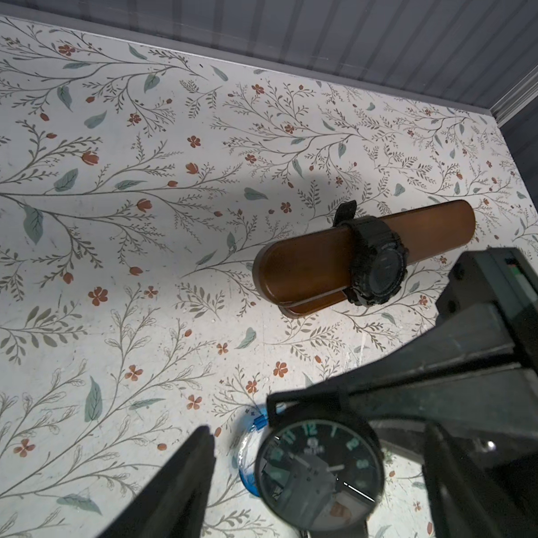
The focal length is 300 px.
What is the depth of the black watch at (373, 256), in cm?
22.5
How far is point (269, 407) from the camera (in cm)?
10.2
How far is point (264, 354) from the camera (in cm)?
33.7
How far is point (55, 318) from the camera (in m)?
0.274
